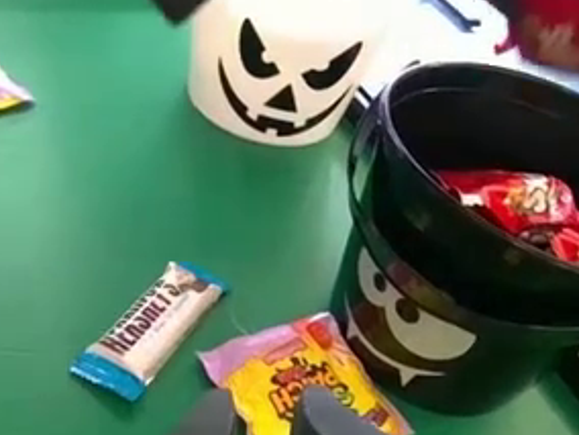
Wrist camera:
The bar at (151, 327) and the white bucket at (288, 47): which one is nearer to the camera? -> The bar is closer.
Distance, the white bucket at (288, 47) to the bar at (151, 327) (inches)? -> Roughly 7.5 in.
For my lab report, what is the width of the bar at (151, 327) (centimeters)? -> Close to 3.0 cm.
